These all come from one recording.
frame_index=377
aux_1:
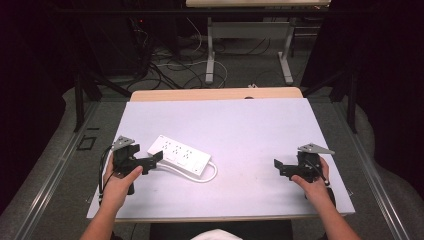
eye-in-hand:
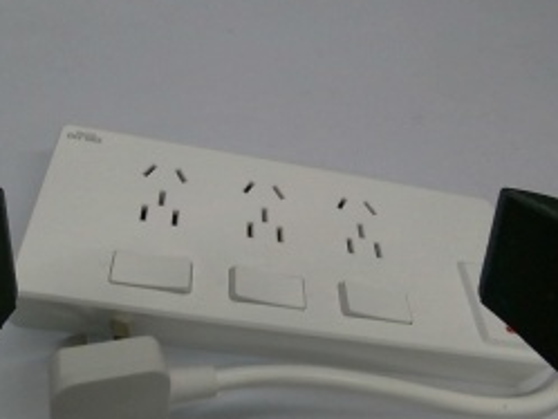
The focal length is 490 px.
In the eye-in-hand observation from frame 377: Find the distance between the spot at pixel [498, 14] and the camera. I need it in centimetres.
48.7 cm
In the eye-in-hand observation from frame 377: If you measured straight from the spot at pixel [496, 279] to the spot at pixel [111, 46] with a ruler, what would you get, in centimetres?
26.3 cm
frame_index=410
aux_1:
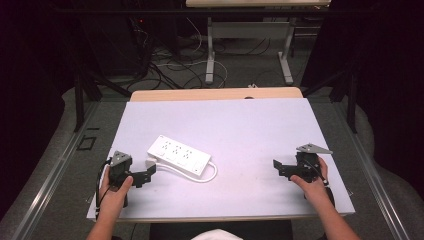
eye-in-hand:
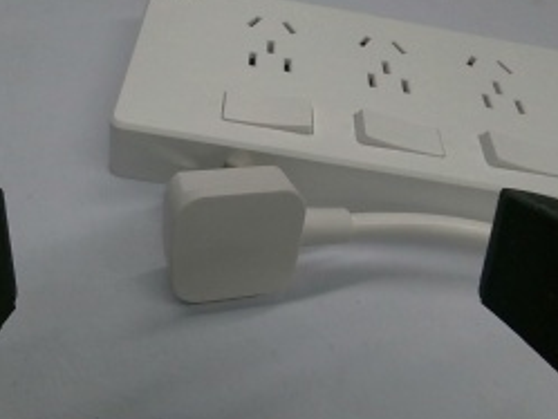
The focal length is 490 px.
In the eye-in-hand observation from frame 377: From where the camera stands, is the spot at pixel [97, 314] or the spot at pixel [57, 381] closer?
the spot at pixel [57, 381]
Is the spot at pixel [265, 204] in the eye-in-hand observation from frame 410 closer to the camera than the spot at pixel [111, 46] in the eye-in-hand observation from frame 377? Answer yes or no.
yes
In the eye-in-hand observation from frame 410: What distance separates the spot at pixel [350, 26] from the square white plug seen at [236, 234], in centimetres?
11.5 cm
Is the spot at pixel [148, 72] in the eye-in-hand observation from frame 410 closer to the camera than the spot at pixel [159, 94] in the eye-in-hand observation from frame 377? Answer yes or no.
yes
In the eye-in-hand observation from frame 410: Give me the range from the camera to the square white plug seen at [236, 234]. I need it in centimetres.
12.7 cm
